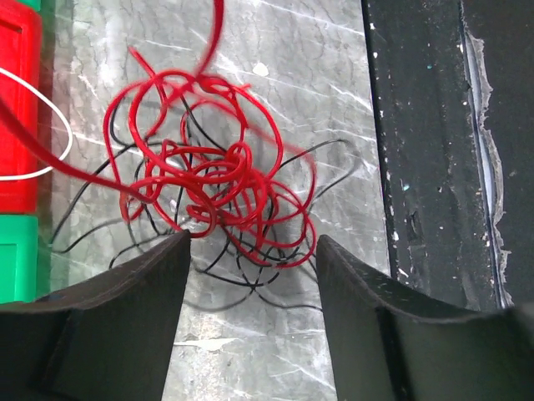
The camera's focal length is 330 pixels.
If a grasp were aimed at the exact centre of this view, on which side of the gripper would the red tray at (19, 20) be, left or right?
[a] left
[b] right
a
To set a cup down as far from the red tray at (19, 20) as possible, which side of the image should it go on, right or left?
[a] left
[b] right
b
